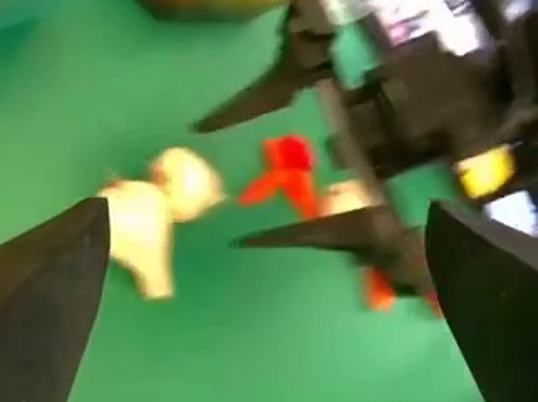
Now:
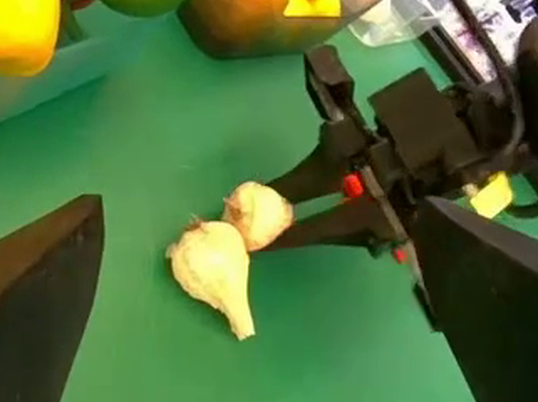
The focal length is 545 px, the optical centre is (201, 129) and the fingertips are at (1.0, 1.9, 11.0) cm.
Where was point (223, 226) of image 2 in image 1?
[144, 187]
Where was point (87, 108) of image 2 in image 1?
[12, 52]
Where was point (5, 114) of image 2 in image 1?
out of view
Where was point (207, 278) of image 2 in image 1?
[121, 237]
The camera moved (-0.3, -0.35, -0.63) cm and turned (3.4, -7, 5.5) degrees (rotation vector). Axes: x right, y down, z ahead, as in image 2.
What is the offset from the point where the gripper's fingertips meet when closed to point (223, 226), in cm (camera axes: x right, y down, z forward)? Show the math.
In image 1: (144, 187)
Lens distortion: small
Without the rotation = (144, 187) rotated by (-3.4, 7, -5.5) degrees = (218, 222)
Parallax in x = 218 - 223 = -5 px, too small to triangulate
Depth by eye ≈ 29.0 cm
Right of the camera = (x - centre x) × depth / focal length = (223 - 201) × 29.0 / 545 = 1.2 cm
Down from the camera = (y - centre y) × depth / focal length = (226 - 129) × 29.0 / 545 = 5.2 cm
From the fingertips = (right, down, depth) - fingertips = (1.2, 5.2, 29.0) - (1.0, 1.9, 11.0) = (0.2, 3.3, 18.0) cm
Between the fingers? no
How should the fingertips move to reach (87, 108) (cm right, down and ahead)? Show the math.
In image 1: (12, 52)
Lens distortion: small
Without the rotation = (12, 52) rotated by (-3.4, 7, -5.5) degrees = (80, 101)
Parallax in x = 80 - 87 = -7 px, too small to triangulate
Depth by eye ≈ 32.1 cm
Right of the camera = (x - centre x) × depth / focal length = (87 - 201) × 32.1 / 545 = -6.7 cm
Down from the camera = (y - centre y) × depth / focal length = (108 - 129) × 32.1 / 545 = -1.2 cm
From the fingertips = (right, down, depth) - fingertips = (-6.7, -1.2, 32.1) - (1.0, 1.9, 11.0) = (-7.7, -3.1, 21.1) cm
Between the fingers? no
